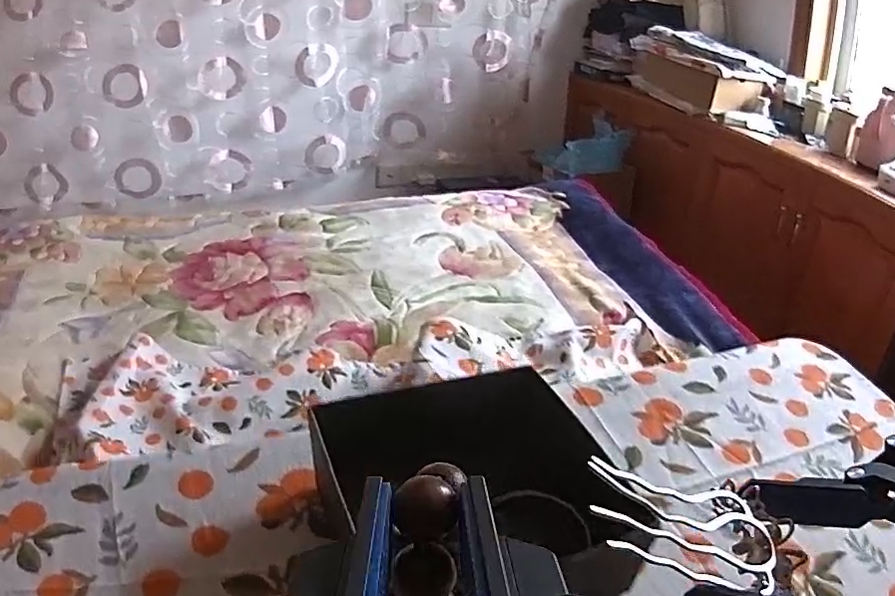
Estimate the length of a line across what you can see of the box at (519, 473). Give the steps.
Real span: about 16.6 cm
Edges: (310, 418), (641, 506)
Span in pixels = sqrt((641 - 310)^2 + (506 - 418)^2) = 342 px
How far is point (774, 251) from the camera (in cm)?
145.5
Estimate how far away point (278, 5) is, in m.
1.725
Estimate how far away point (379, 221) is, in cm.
132.3
